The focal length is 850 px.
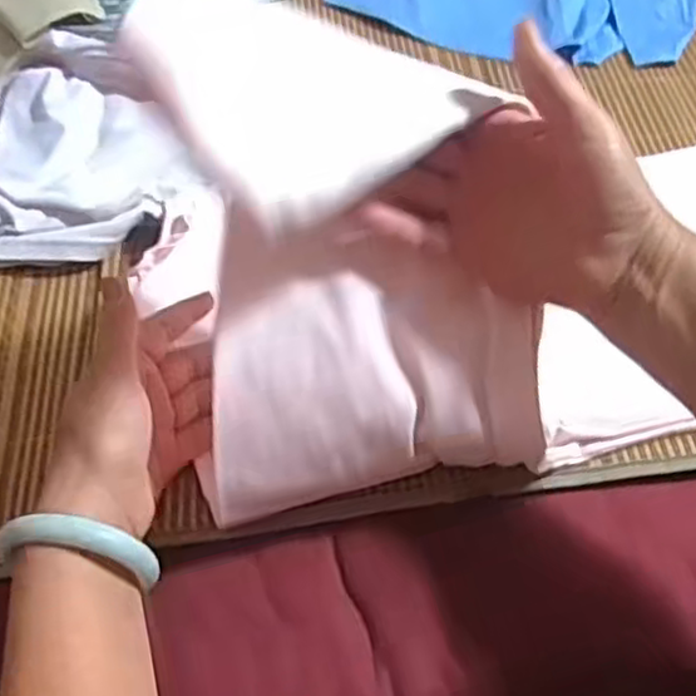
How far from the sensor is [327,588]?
469 millimetres

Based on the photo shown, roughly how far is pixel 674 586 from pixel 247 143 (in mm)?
320

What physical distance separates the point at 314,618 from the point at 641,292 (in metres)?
0.24

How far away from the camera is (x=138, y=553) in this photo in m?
0.41

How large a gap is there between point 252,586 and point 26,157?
0.39 meters

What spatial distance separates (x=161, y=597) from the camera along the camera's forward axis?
47.6 cm

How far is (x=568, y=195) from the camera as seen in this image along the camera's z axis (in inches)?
15.38

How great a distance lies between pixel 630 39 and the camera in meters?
0.73

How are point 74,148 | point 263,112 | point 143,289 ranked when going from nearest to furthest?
1. point 263,112
2. point 143,289
3. point 74,148

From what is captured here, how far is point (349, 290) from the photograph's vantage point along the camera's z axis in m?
0.44

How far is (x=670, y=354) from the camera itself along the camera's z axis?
384mm

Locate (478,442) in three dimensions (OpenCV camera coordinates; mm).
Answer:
(68, 49, 440)

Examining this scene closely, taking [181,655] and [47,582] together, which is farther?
[181,655]

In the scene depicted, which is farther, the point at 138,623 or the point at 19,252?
the point at 19,252

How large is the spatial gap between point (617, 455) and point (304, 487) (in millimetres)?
182

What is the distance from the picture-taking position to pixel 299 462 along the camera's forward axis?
0.44 meters

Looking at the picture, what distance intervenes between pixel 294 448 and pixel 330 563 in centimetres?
8.1

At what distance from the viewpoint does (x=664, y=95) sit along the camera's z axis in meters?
0.71

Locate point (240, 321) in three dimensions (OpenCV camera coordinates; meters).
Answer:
(-0.054, -0.013, 0.433)

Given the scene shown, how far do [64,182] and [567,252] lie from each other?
412 millimetres

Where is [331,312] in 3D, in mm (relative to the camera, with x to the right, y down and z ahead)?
(-8, -18, 434)

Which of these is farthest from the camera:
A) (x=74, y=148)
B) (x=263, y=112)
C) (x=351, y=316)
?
(x=74, y=148)

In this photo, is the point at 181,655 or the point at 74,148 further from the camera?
the point at 74,148
